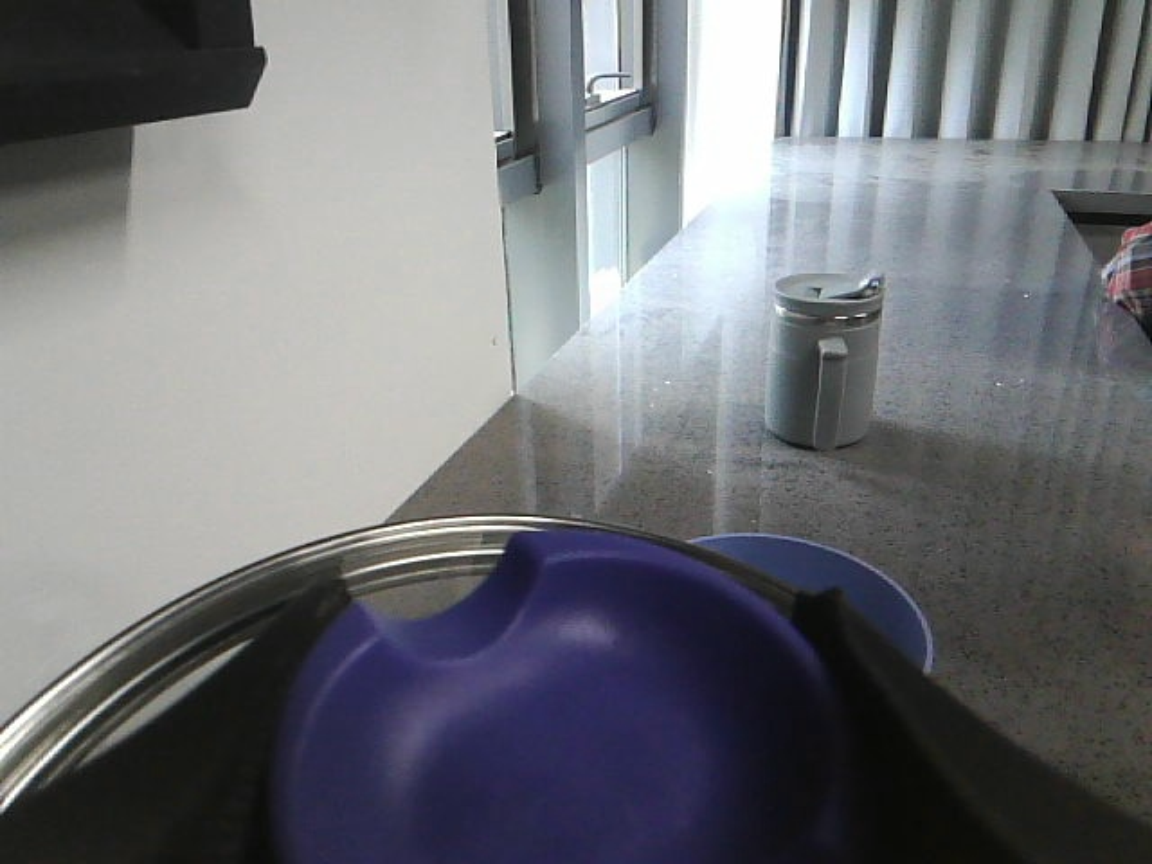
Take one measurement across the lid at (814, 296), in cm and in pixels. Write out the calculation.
Physical span ≈ 7.9 cm
Edge pixels: (774, 296), (882, 296)
Span in the image = 882 − 774 = 108 px
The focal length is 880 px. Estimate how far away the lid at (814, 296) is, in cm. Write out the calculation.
Distance from the camera = focal length × physical span / span in the image = 880 × 7.9 / 108 = 64.4 cm
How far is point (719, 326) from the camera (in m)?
0.962
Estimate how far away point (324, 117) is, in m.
0.495
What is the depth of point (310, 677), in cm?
8.5
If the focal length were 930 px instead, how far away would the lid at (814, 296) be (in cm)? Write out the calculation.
Distance from the camera = focal length × physical span / span in the image = 930 × 7.9 / 108 = 68.0 cm
